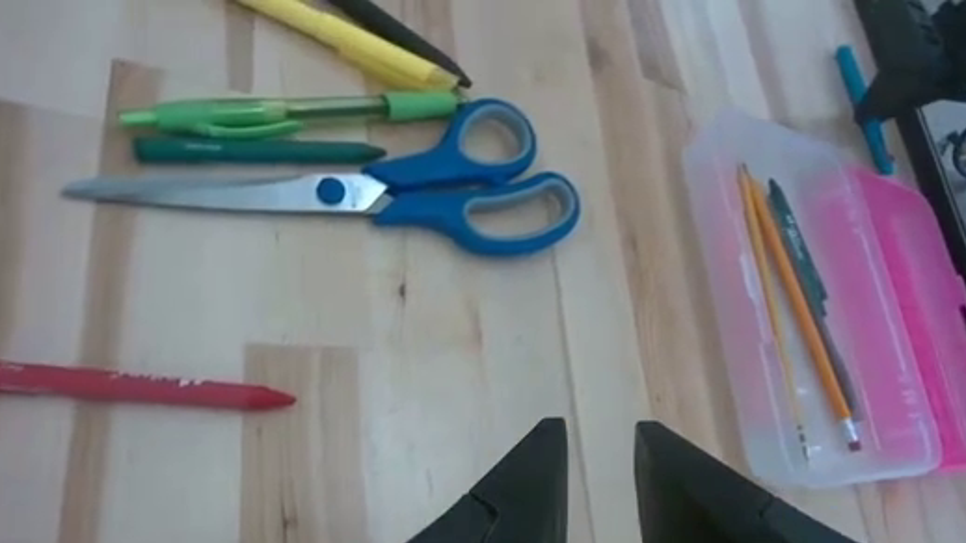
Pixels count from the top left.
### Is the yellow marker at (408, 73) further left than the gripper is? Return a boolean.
True

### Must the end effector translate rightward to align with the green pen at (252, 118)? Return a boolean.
False

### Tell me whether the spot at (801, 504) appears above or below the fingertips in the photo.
Below

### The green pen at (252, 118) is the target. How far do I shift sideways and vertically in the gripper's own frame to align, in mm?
Left by 117 millimeters / up by 53 millimeters

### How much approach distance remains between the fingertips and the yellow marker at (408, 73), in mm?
About 192 millimeters

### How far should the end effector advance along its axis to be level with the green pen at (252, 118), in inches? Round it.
About 5 inches

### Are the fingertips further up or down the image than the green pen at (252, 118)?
Down

